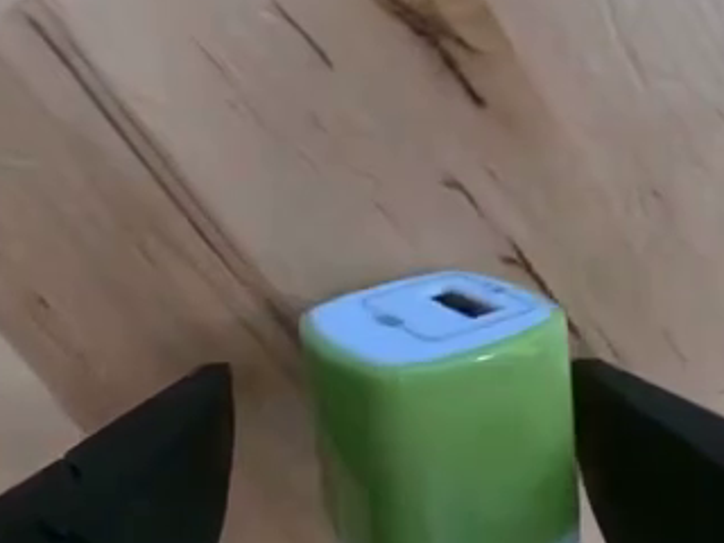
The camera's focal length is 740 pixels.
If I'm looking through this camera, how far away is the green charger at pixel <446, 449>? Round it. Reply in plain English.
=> The estimated depth of the green charger at pixel <446, 449> from the camera is 8 cm.
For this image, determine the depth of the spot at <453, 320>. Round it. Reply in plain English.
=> From where the picture was taken, the spot at <453, 320> is about 9 cm away.
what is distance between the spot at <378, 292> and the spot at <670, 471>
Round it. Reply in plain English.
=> From the spot at <378, 292> to the spot at <670, 471> it is 4 cm.
